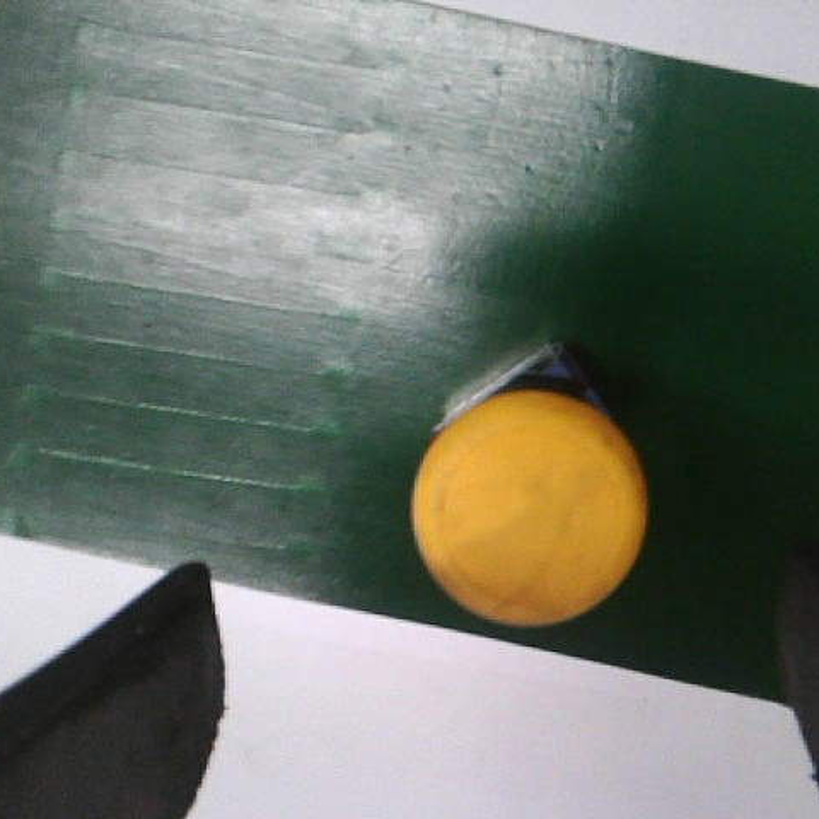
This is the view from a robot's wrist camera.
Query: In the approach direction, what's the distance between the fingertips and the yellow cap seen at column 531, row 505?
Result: 0.019 m
